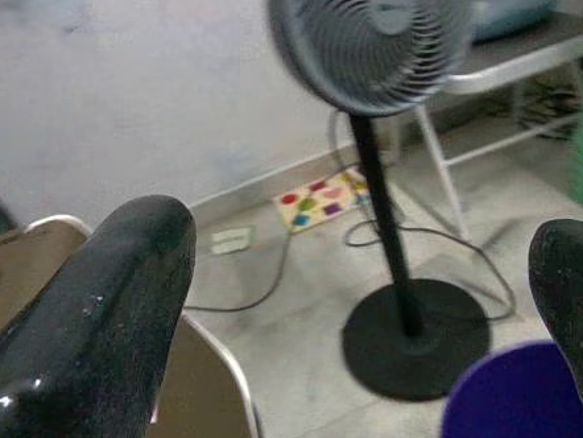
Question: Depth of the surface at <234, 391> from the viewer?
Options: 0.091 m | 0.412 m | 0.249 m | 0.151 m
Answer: 0.412 m

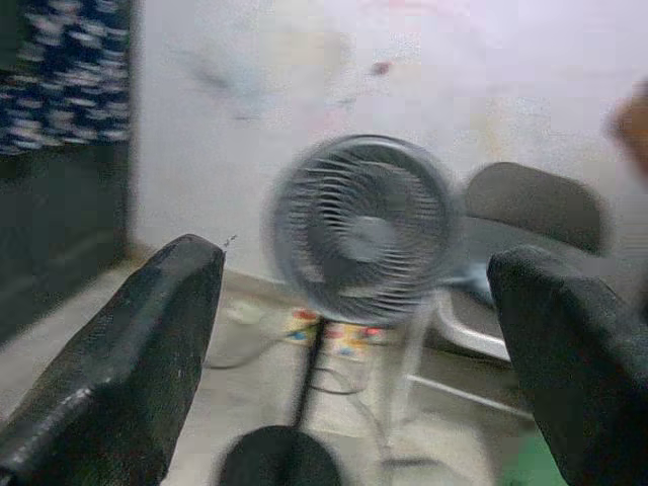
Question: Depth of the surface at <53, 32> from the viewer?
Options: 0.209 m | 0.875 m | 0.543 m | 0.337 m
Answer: 0.875 m

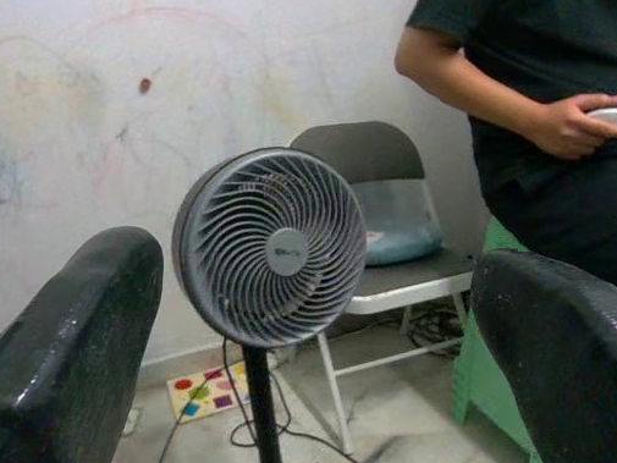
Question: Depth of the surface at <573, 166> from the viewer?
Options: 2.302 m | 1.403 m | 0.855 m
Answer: 0.855 m

